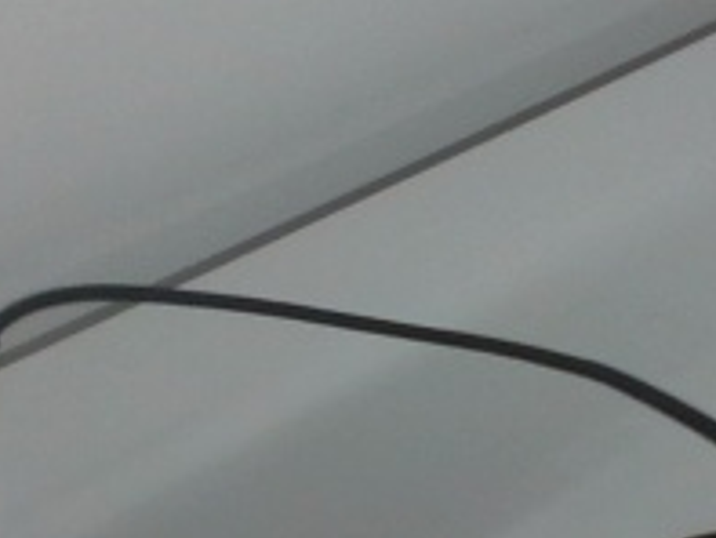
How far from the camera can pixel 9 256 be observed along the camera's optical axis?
0.738 m

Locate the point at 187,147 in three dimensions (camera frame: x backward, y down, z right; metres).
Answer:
(-0.765, -0.056, -0.078)

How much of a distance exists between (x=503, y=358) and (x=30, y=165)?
0.219 m

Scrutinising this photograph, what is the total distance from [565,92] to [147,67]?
0.938 ft

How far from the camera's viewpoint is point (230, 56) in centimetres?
74.6

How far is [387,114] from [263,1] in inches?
4.70

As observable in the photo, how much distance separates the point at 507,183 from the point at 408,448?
17.0 cm

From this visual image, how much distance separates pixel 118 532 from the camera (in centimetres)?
64.6

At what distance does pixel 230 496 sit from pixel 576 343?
16.5cm

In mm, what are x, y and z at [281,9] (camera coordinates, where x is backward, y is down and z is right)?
(-750, -116, -34)

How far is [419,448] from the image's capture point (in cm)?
67.0

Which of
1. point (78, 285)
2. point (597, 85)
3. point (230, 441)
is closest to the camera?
point (230, 441)

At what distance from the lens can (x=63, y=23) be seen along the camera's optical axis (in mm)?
680

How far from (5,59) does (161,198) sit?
4.93 inches

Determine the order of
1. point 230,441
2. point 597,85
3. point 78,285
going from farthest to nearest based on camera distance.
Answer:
point 597,85
point 78,285
point 230,441

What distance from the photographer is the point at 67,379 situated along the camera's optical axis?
0.709 m

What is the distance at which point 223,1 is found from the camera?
726mm

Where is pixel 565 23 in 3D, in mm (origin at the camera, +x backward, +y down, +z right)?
(-880, -129, 110)

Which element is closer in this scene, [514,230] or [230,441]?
[230,441]

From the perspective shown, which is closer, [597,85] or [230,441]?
[230,441]

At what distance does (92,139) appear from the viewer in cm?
72.8

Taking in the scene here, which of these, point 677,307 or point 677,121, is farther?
point 677,121

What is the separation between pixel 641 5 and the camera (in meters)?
0.914
